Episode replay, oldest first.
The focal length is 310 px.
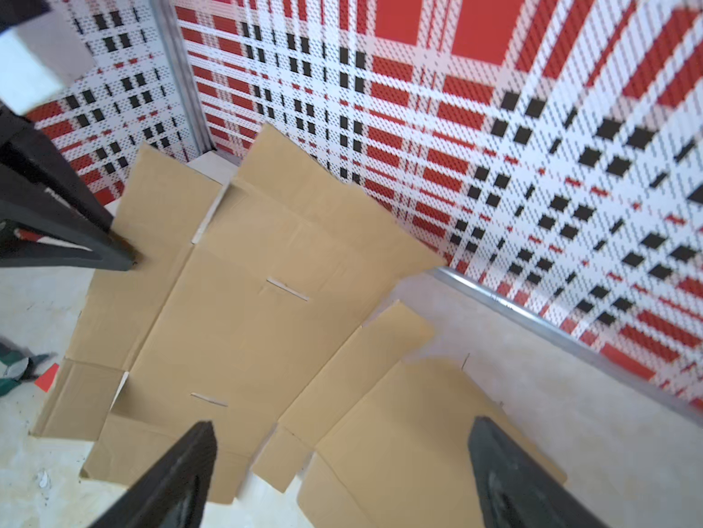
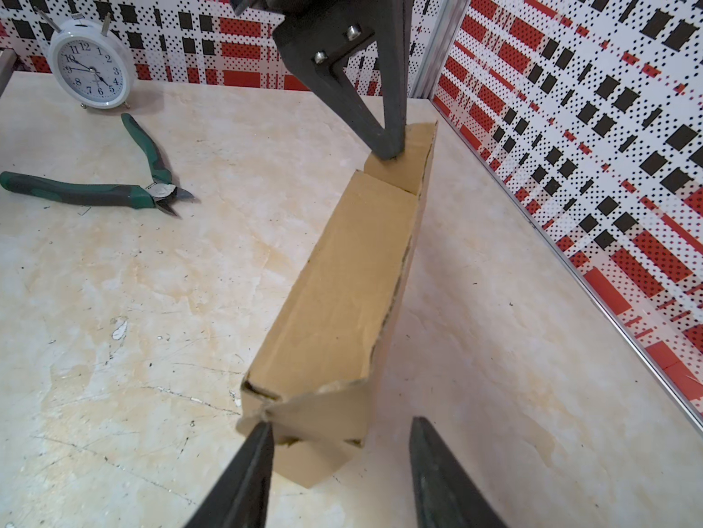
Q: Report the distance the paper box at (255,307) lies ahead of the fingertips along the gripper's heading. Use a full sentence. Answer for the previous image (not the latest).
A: Projected onto the approach axis, the distance from the fingertips to the paper box at (255,307) comes to 148 millimeters.
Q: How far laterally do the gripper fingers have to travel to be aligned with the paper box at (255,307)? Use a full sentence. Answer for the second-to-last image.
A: Centering the tool tip on the paper box at (255,307) calls for a sideways translation of 65 millimeters left.
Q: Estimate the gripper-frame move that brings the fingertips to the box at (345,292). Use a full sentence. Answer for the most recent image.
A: Along the gripper's own axes, the box at (345,292) is offset from the fingertips by 5 millimeters right, 11 millimeters up and 64 millimeters forward.
